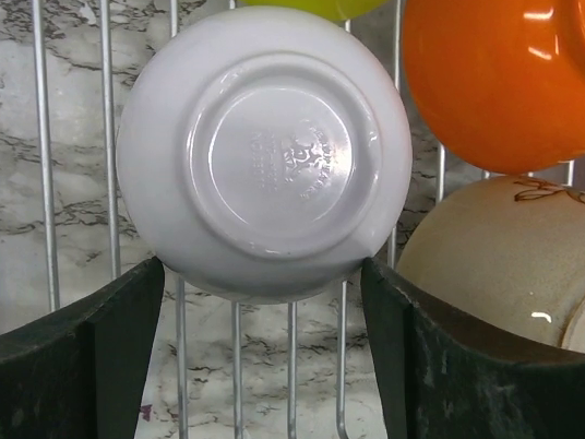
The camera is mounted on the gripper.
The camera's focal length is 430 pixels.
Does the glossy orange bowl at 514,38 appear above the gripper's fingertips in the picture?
Yes.

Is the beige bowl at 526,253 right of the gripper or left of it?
Right.

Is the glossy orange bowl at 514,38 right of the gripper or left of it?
Right.

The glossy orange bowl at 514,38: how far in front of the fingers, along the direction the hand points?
Around 6 centimetres.

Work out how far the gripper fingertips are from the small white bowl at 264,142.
Around 5 centimetres.

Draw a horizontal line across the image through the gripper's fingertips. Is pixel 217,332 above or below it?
Below.

